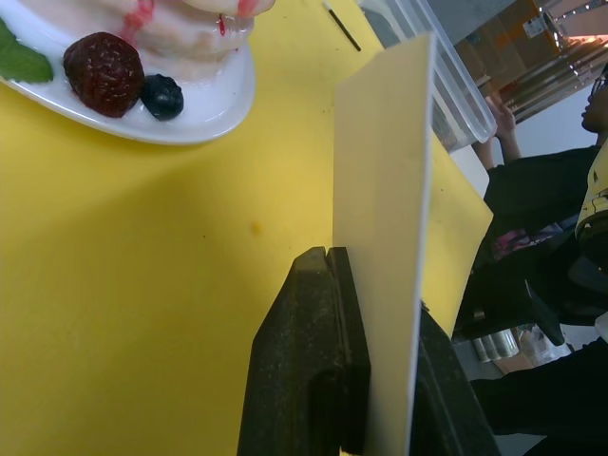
Prompt: How far does the camera sit from the point at <153, 163>?
Options: 4.9 centimetres | 12.3 centimetres | 19.5 centimetres | 7.8 centimetres
Response: 12.3 centimetres

Prompt: How much more distant than the point at <106, 66> is the point at <191, 178>?
Options: 3.7 centimetres | 6.6 centimetres | 2.1 centimetres
Response: 3.7 centimetres

Prompt: camera to the point at <341, 112> distance pls
Options: 17.5 centimetres | 9.2 centimetres
Response: 9.2 centimetres

Prompt: is the camera less than 15 centimetres away from the point at <40, 251>
Options: No | Yes
Response: Yes

Prompt: Give the depth of the point at <46, 168> relative to the camera.
Options: 9.9 centimetres | 16.6 centimetres | 27.6 centimetres | 5.9 centimetres
Response: 9.9 centimetres

Prompt: The point at <41, 374> is how far from the camera?
Options: 8.1 centimetres | 13.3 centimetres | 21.7 centimetres
Response: 8.1 centimetres

